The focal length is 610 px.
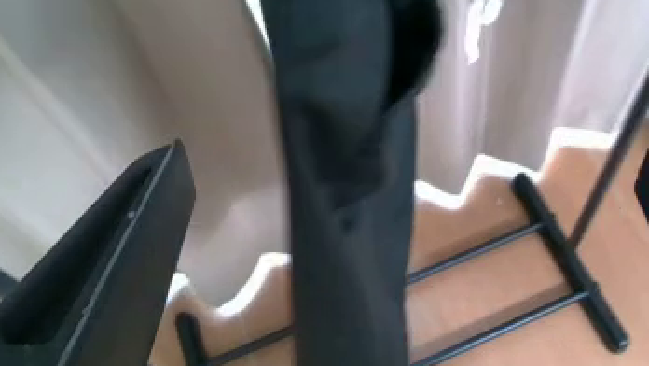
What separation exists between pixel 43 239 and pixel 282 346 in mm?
507

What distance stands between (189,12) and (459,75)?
1.374 feet

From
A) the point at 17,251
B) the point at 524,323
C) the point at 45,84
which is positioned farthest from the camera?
the point at 524,323

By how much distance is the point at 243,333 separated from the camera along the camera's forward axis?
1260mm

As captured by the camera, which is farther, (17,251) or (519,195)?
(519,195)

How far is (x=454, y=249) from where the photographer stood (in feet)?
4.182

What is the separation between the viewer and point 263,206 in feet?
3.676

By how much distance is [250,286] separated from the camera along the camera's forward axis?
1.309m

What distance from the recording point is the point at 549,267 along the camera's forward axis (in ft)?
3.998

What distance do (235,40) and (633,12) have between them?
0.701m

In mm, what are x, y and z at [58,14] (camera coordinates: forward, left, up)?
(631, 263, 168)

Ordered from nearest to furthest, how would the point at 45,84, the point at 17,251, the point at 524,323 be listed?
1. the point at 45,84
2. the point at 17,251
3. the point at 524,323

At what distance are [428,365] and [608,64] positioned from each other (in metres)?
0.667

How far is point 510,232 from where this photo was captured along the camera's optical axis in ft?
4.135

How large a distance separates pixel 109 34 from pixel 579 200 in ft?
3.289

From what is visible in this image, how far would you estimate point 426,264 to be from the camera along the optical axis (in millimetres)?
1267

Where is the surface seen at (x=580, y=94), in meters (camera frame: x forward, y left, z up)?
(1.217, -0.524, 0.182)

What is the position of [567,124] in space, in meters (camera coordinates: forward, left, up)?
(1.311, -0.534, 0.130)

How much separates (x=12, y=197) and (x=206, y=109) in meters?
0.275

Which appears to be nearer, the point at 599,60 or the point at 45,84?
the point at 45,84

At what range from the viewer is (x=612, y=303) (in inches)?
45.88

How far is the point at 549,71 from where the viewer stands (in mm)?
1014

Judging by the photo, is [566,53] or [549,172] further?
[549,172]
